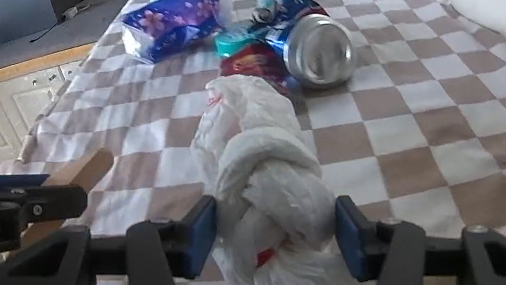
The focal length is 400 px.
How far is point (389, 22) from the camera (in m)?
0.419
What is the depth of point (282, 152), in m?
0.135
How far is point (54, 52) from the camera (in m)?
1.167
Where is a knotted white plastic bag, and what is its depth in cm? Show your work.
Pixel: (271, 179)
Edge pixels: (218, 208), (323, 178)
Apparent span = sqrt((323 - 218)^2 + (208 - 178)^2) = 109 px
Physical span ≈ 3.7 cm
Distance = focal length * physical span / apparent span = 400 * 3.7 / 109 = 13.6 cm
